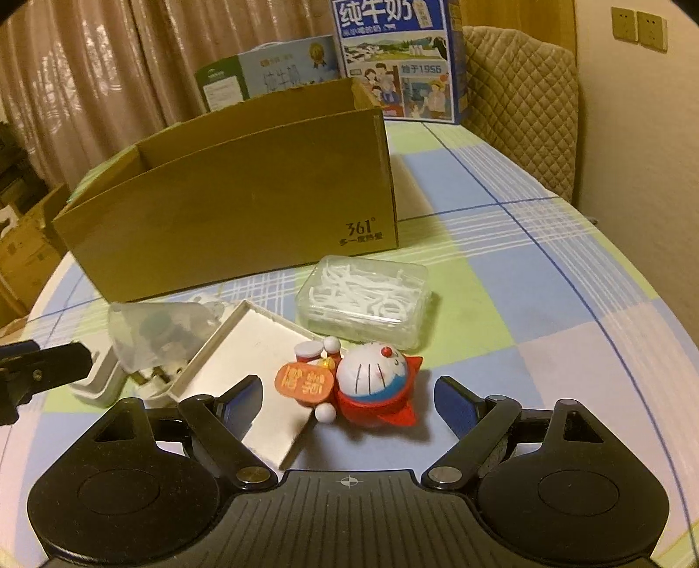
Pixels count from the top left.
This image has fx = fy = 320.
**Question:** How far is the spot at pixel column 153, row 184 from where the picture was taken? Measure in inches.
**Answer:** 8.5 inches.

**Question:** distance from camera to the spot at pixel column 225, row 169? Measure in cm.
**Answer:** 21.7 centimeters.

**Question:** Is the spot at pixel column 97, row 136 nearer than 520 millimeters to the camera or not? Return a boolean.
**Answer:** False

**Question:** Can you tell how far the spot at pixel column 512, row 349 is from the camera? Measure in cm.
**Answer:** 19.5 centimeters.

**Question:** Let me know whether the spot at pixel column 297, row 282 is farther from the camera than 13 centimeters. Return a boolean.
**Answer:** True

